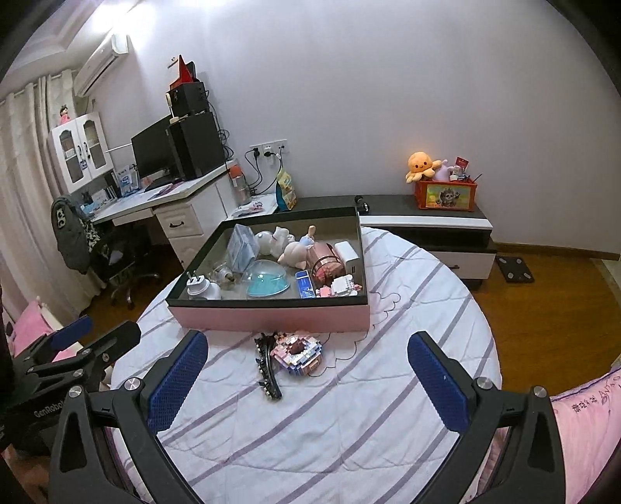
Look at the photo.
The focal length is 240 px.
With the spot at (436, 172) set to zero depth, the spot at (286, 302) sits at -29.6 inches.
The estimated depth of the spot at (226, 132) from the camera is 51.8 inches.
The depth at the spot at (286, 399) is 8.9 inches.
